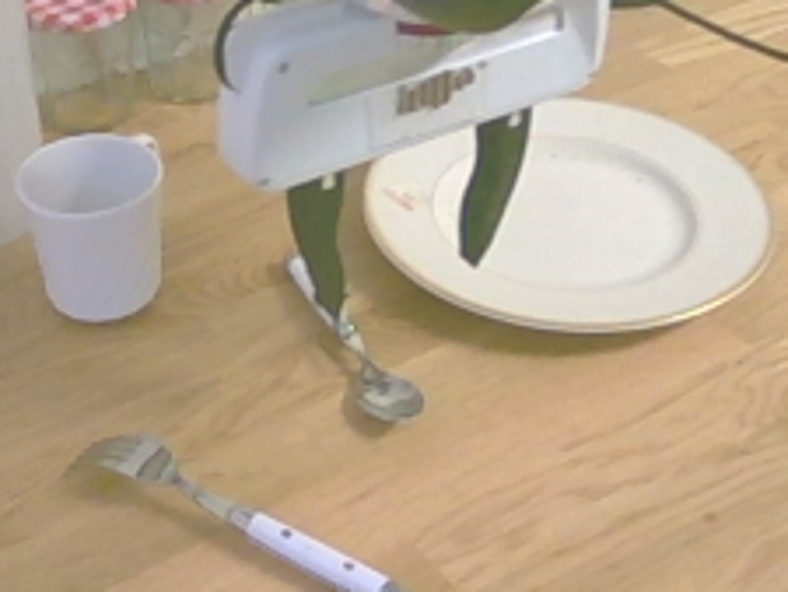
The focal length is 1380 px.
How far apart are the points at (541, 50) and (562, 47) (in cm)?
1.3
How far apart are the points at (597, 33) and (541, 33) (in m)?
0.032
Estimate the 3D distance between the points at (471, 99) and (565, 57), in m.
0.056
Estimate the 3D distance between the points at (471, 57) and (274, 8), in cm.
10.5
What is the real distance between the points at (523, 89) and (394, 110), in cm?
7.5
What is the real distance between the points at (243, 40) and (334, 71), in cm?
4.5
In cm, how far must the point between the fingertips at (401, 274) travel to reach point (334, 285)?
5.3
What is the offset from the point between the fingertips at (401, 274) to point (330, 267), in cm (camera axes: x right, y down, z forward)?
-3.8, -0.4, -4.7
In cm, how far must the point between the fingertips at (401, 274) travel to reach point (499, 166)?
7.8
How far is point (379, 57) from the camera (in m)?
0.613
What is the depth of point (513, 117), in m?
0.684
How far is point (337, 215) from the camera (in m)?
0.661
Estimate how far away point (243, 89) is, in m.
0.591
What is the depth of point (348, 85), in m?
0.611
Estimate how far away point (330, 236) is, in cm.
66.6
